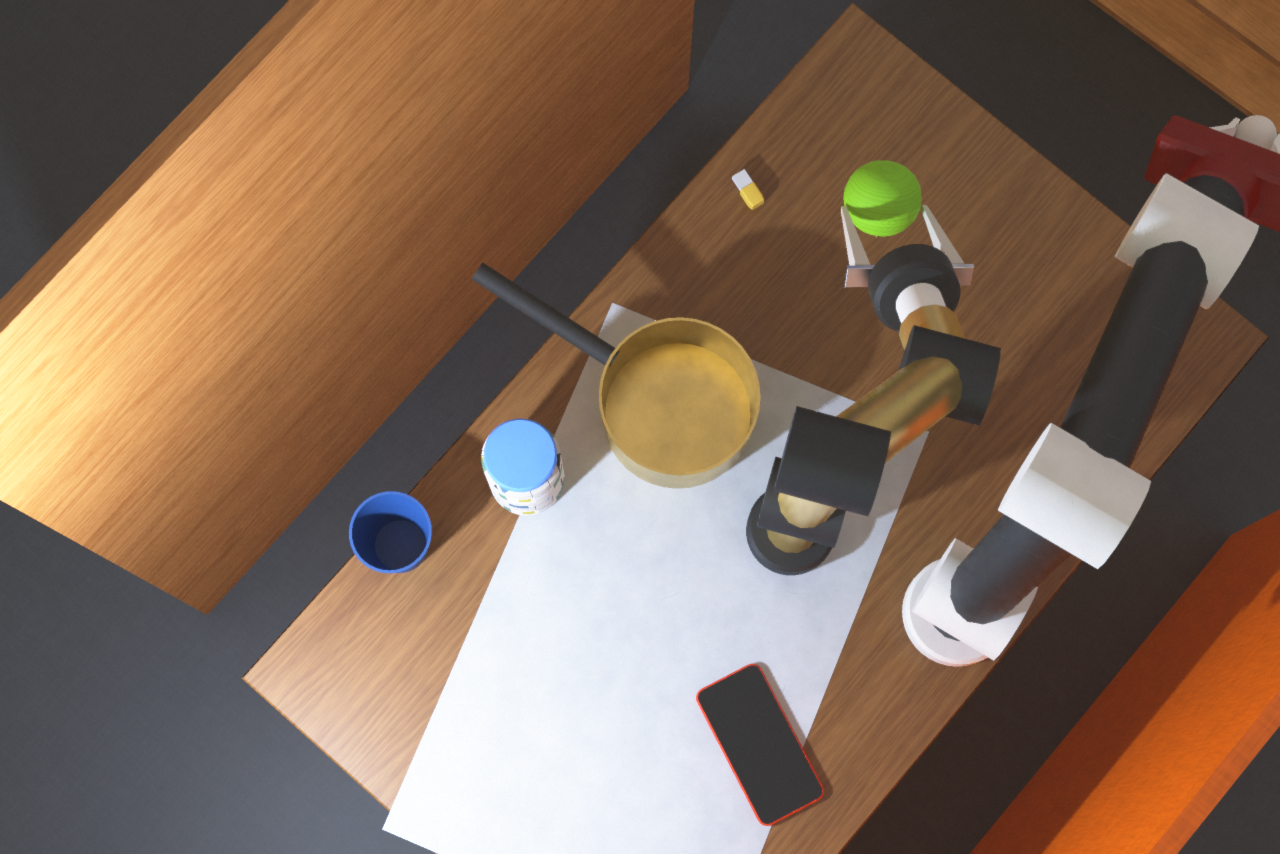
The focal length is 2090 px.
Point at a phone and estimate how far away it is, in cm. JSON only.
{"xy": [759, 744], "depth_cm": 220.8}
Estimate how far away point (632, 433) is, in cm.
227.8
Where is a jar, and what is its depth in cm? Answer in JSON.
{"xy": [523, 466], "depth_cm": 212.6}
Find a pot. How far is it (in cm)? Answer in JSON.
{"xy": [661, 390], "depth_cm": 228.8}
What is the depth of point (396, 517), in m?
2.248
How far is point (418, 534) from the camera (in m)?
2.256
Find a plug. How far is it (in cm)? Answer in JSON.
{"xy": [748, 190], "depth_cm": 232.2}
